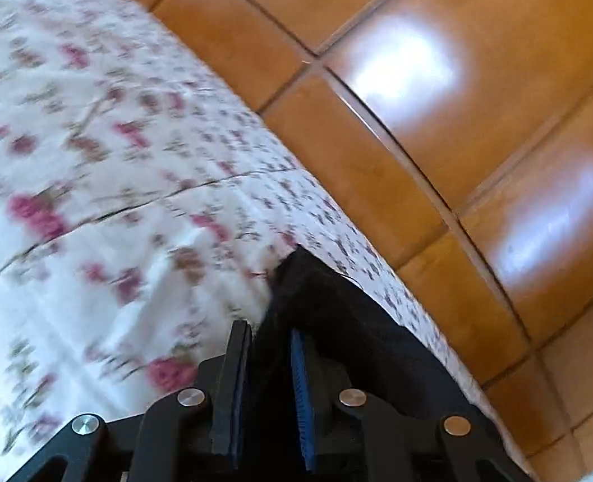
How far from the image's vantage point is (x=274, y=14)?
0.573m

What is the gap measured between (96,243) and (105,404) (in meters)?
0.073

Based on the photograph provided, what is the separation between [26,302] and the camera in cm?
9.9

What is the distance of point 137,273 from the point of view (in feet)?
0.487

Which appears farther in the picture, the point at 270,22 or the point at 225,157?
the point at 270,22

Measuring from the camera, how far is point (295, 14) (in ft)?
1.856

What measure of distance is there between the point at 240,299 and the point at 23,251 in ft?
0.416

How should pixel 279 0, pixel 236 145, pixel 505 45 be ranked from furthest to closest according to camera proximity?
pixel 279 0
pixel 505 45
pixel 236 145

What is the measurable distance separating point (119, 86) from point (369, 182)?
1.555ft

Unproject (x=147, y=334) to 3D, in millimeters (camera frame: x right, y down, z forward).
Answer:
(-62, 39, 131)

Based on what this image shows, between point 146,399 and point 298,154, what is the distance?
57.6 centimetres

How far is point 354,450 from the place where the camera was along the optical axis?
0.212 ft

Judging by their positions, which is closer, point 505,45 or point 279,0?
point 505,45

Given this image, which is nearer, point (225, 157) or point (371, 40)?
point (225, 157)

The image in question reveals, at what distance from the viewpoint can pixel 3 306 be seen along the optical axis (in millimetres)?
91

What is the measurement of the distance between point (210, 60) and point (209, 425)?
0.704 metres

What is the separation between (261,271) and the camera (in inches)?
9.87

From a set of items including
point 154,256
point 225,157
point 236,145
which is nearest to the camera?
point 154,256

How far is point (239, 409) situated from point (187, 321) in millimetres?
91

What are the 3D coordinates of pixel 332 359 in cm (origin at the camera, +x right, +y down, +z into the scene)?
(1.1, 3.6, 10.0)

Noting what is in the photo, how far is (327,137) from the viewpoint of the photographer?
24.44 inches

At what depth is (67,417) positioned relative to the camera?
8.9 centimetres

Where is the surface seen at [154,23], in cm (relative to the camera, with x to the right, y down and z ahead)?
(-25.2, -39.9, 50.2)
